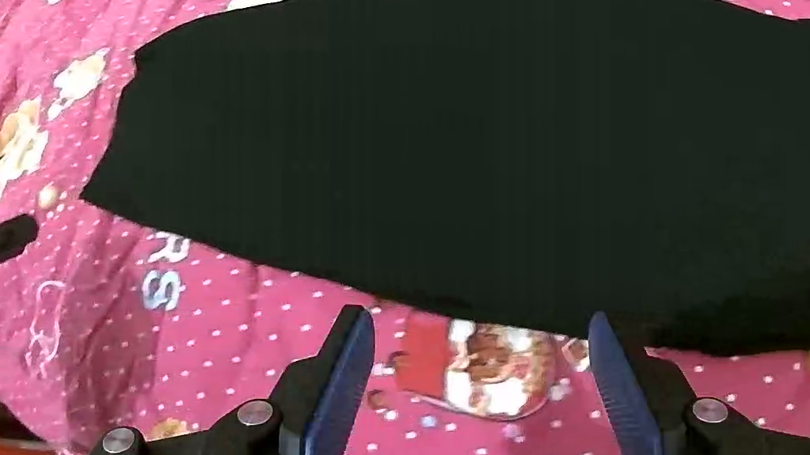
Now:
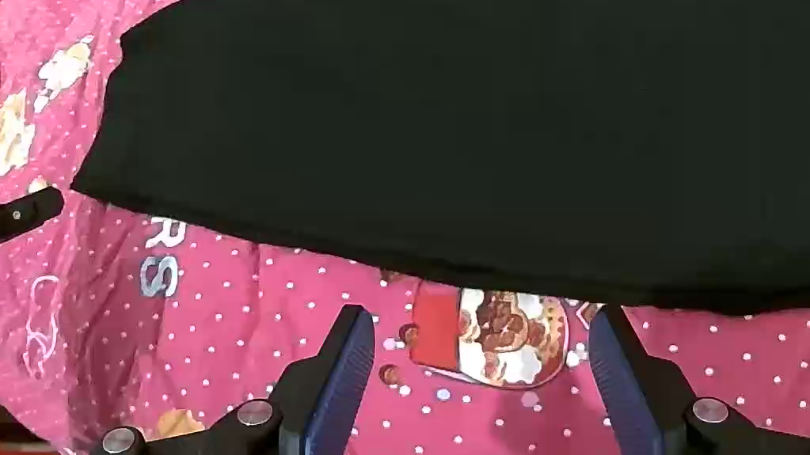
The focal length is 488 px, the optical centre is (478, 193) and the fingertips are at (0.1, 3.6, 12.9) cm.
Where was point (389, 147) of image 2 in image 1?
[388, 177]
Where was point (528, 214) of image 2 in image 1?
[520, 248]
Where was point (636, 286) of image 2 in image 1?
[626, 319]
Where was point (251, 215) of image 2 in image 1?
[253, 236]
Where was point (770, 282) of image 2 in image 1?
[758, 324]
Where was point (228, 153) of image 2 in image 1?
[233, 173]
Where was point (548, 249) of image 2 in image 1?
[538, 283]
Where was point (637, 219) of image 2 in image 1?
[628, 255]
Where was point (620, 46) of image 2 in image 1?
[619, 83]
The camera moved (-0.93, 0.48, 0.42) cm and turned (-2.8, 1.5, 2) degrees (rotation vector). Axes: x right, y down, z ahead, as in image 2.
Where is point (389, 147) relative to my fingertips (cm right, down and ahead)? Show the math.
In image 1: (388, 177)
Lens distortion: too large to triangulate
Depth ~ 25.0 cm
Right of the camera = (x - centre x) * depth / focal length = (389 - 478) * 25.0 / 488 = -4.6 cm
Down from the camera = (y - centre y) * depth / focal length = (147 - 193) * 25.0 / 488 = -2.4 cm
From the fingertips = (right, down, depth) - fingertips = (-4.6, -2.4, 25.0) - (0.1, 3.6, 12.9) = (-4.7, -6.0, 12.1) cm
Between the fingers? no
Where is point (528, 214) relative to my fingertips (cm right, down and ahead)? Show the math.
In image 1: (520, 248)
Lens distortion: small
Without the rotation = (520, 248) rotated by (2.8, -1.5, -2) degrees = (508, 223)
Parallax in x = 508 - 528 = -20 px
Pixels from centre = 508 - 478 = 30 px
Depth = (focal length * move right - pixels from centre * move ahead) / parallax = (488 * (-0.93) - 30 * 0.42) / (-20) = (-453.84 - 12.6) / (-20) = -466.44 / (-20) = 23.3 cm
Right of the camera = (x - centre x) * depth / focal length = (528 - 478) * 23.3 / 488 = 2.4 cm
Down from the camera = (y - centre y) * depth / focal length = (214 - 193) * 23.3 / 488 = 1.0 cm
From the fingertips = (right, down, depth) - fingertips = (2.4, 1.0, 23.3) - (0.1, 3.6, 12.9) = (2.3, -2.6, 10.4) cm
Between the fingers? no
